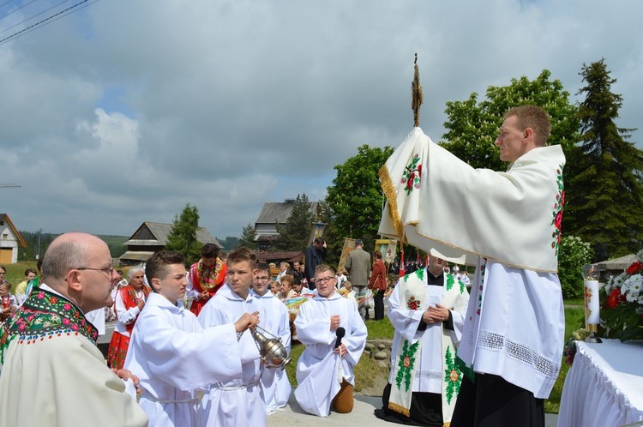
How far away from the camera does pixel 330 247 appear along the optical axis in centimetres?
5409

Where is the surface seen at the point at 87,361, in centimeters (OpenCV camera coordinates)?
(-88, 56, 207)

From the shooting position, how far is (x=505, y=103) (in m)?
31.7

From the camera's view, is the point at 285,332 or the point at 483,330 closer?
the point at 483,330

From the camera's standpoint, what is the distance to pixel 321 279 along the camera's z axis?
7.59 m

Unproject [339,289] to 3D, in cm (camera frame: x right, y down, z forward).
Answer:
(41, 177, 1283)

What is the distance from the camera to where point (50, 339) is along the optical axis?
81.3 inches

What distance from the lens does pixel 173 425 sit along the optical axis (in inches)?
155

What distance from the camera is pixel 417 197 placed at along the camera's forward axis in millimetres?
2969

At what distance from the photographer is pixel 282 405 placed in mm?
7539

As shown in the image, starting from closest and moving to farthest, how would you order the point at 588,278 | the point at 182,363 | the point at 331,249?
the point at 182,363 < the point at 588,278 < the point at 331,249

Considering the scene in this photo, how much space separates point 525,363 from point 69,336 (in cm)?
210

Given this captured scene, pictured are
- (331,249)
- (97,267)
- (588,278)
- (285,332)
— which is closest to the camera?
(97,267)

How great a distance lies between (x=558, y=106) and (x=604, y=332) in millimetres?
29837

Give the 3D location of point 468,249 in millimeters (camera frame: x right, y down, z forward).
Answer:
(768, 190, 2873)

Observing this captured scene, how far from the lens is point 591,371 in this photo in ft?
11.3

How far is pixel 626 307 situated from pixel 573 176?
2960cm

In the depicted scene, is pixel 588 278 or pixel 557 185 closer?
pixel 557 185

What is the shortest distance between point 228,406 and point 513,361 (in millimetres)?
2672

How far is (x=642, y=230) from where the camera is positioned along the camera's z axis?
94.2 ft

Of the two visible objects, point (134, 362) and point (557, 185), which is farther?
point (134, 362)

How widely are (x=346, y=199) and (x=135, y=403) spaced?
4201 cm

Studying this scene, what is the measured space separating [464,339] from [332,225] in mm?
50113
